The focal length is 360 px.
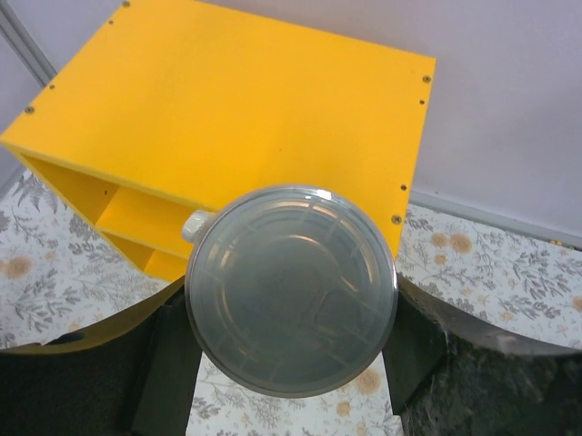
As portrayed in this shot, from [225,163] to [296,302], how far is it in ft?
0.687

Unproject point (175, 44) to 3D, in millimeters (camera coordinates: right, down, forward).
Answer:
(-122, -182, 360)

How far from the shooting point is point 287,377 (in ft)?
0.361

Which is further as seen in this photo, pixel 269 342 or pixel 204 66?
pixel 204 66

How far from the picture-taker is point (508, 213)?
0.687 m

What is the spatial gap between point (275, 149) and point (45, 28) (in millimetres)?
605

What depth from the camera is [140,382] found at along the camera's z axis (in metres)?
0.075

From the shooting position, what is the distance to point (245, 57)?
14.01 inches

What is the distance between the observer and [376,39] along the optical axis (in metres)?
0.462

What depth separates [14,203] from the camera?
65.8cm

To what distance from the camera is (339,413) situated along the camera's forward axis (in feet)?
1.719

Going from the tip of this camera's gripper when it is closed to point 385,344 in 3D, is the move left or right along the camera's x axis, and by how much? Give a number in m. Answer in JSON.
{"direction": "right", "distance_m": 0.029}

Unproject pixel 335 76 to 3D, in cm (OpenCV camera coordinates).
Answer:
(4.0, -14.4, 35.0)

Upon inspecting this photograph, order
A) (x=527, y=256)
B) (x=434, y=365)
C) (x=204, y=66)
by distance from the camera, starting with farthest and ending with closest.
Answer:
1. (x=527, y=256)
2. (x=204, y=66)
3. (x=434, y=365)

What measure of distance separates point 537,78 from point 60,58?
2.663ft

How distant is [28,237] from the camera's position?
24.74 inches

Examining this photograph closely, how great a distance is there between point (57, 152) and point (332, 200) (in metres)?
0.282

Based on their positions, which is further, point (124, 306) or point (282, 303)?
point (124, 306)

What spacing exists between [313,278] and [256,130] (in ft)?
0.755

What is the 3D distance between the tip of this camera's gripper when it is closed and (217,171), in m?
0.168

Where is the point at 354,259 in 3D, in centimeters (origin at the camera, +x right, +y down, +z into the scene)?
(1.9, 1.2, 11.1)

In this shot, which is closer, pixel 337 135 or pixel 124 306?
pixel 337 135

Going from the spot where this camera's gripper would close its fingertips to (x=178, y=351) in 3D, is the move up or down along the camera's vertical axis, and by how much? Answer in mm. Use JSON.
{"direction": "down", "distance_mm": 17}

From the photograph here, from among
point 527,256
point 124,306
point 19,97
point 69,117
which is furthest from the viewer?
point 19,97

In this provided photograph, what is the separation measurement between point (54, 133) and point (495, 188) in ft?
2.183

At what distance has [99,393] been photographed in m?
0.062

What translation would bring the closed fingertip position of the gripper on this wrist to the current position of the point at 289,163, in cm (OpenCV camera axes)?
(-0.3, -6.7, 15.0)
